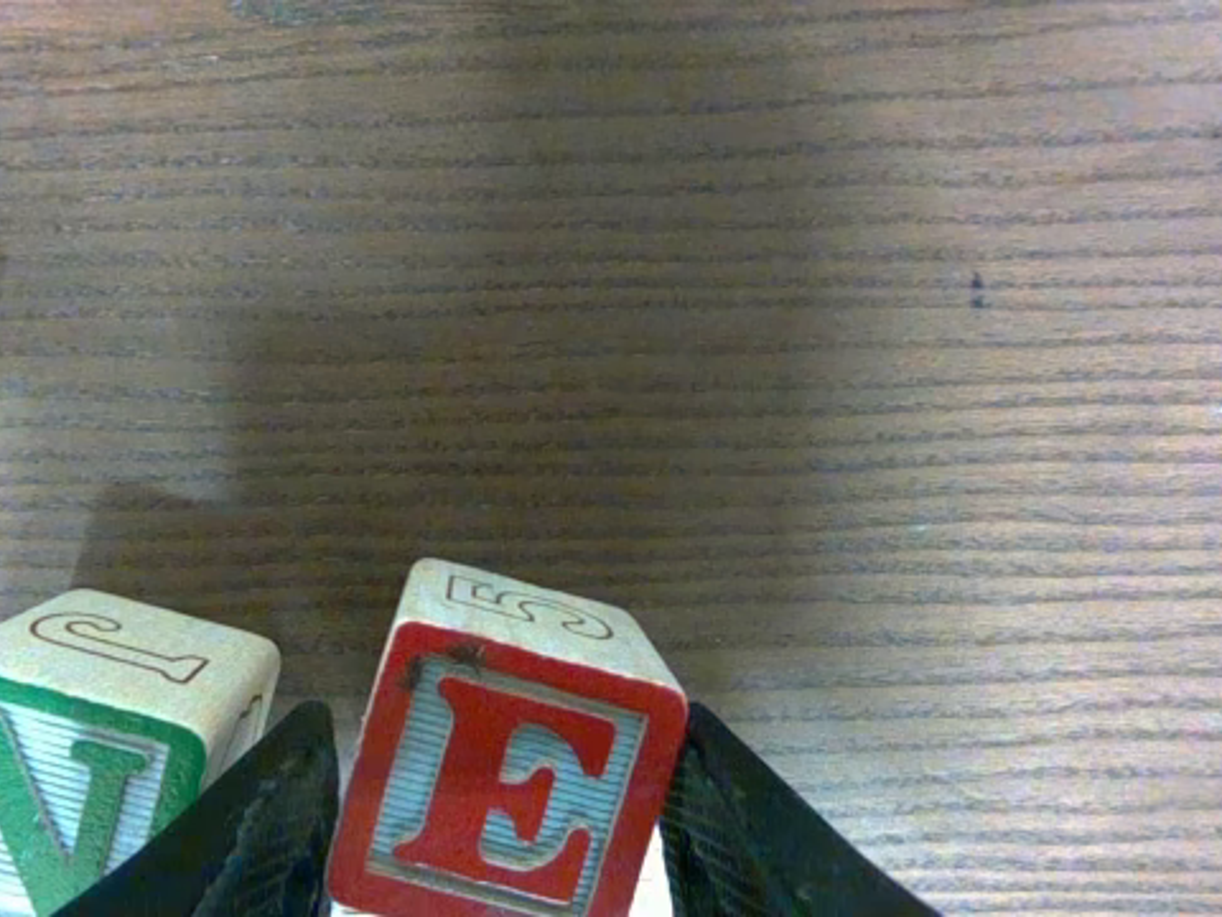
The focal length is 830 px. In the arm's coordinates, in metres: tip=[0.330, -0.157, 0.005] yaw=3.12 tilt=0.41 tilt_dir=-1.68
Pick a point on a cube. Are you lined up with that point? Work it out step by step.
Cube: at (92, 709)
Spot straight below the gripper: (485, 751)
Error right in the picture ≈ -0.038 m
Error up in the picture ≈ 0.010 m
Picture right, in the arm's axes = (cos(yaw), sin(yaw)) = (cos(3.12), sin(3.12)) = (-1.000, 0.022)
Picture up, in the arm's axes = (-sin(yaw), cos(yaw)) = (-0.022, -1.000)
Move = error right * picture right + error up * picture up = -0.038 * (-1.000, 0.022) + 0.010 * (-0.022, -1.000) = (0.038, -0.011) m
Target = tip + move = (0.330, -0.157) + (0.038, -0.011) = (0.368, -0.168) m
Distance to move = sqrt(0.038^2 + (-0.011)^2) = 0.040 m
Lined up (within 0.02 m)? 0.040 >= 0.02, so no
